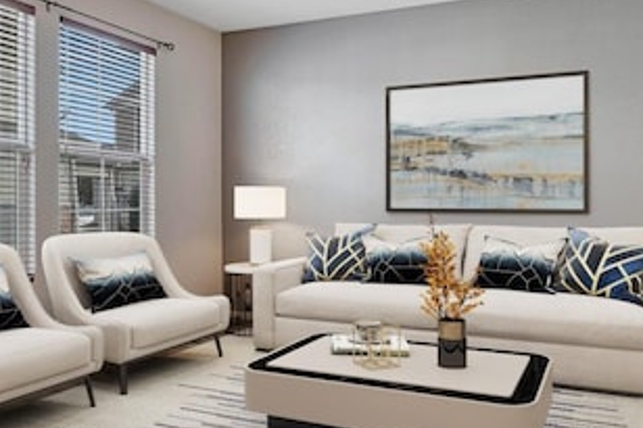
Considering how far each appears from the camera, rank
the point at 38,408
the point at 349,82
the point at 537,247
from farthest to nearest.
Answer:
the point at 349,82, the point at 537,247, the point at 38,408

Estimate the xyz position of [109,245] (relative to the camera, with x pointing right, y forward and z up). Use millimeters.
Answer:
(-1438, 4219, -210)

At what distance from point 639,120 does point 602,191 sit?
0.58 m

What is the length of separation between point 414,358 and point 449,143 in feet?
8.11

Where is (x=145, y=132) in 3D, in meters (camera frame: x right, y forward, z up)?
(-1.43, 5.01, 0.67)

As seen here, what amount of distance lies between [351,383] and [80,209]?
282 centimetres

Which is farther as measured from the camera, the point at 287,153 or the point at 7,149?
the point at 287,153

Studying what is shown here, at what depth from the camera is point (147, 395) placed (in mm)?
3532

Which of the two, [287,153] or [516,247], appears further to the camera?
[287,153]

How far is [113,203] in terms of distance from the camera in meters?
4.73

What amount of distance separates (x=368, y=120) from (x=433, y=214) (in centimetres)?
100

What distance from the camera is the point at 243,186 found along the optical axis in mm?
5522

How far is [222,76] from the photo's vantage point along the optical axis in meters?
5.84

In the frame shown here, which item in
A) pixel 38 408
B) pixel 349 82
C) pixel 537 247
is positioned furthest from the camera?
pixel 349 82

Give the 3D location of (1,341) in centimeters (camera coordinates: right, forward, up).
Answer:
(-157, 308, -62)

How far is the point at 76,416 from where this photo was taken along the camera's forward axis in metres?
3.24

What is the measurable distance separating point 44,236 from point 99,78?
1263 mm

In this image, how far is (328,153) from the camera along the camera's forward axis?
538cm

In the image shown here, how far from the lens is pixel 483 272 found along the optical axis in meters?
4.12

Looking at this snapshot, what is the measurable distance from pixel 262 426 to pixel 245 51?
379 cm

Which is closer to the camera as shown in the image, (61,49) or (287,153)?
(61,49)

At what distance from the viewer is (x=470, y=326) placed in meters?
3.68

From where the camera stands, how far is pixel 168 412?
3247 mm
